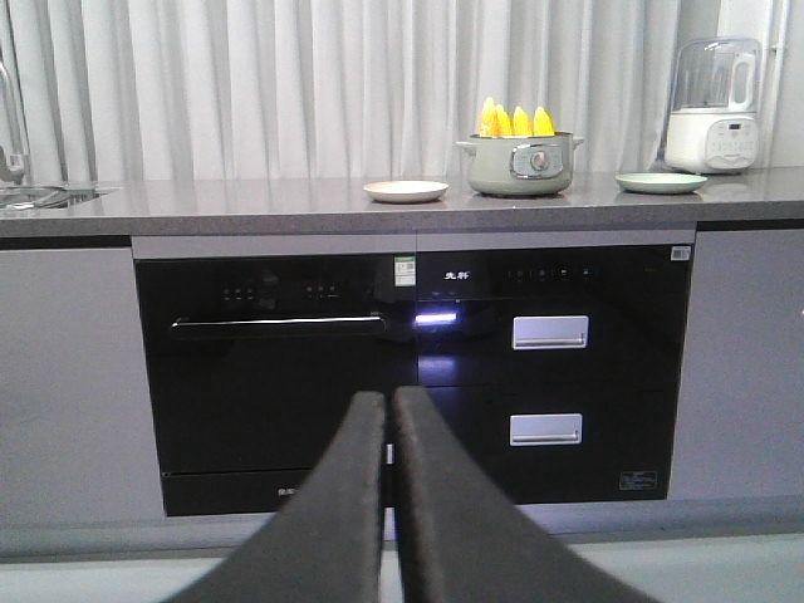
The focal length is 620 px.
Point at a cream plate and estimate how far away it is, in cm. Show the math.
Pixel: (405, 190)
Endpoints: (366, 192), (445, 192)
Size in pixels = 445 - 366 = 79 px
Real size ≈ 17.4 cm
Depth = focal length · real size / size in pixels = 620 · 17.4 / 79 = 136.6 cm
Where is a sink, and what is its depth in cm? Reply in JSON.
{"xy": [43, 196], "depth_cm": 158.2}
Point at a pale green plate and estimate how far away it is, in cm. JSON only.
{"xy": [660, 182], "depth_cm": 140.4}
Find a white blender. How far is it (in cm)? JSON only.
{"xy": [712, 106], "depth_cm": 175.8}
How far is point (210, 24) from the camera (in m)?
1.784
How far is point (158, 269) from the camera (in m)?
1.295
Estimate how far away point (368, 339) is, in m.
1.354
